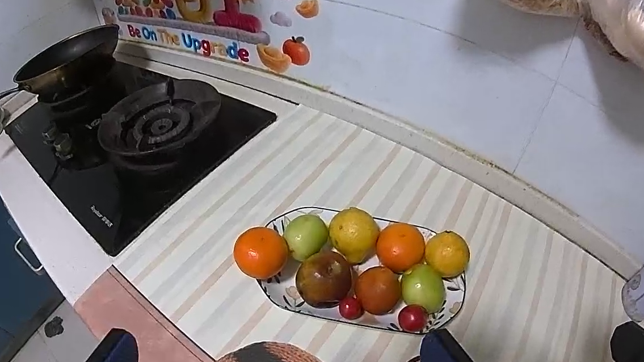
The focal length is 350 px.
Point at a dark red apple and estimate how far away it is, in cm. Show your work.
Position in the image: (324, 278)
Edges: (301, 296), (348, 262)
Apparent span = √((348 − 301)² + (296 − 262)²) = 58 px
Actual span ≈ 6.5 cm
Distance from the camera = focal length × actual span ÷ apparent span = 350 × 6.5 ÷ 58 = 39.2 cm
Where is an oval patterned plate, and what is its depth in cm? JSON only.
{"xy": [454, 307], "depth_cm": 38.3}
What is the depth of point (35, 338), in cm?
118.8
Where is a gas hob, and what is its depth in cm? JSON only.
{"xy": [161, 139], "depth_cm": 59.5}
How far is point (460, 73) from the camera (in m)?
0.431
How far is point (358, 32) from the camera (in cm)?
49.2
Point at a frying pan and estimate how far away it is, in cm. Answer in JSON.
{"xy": [71, 63], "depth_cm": 62.8}
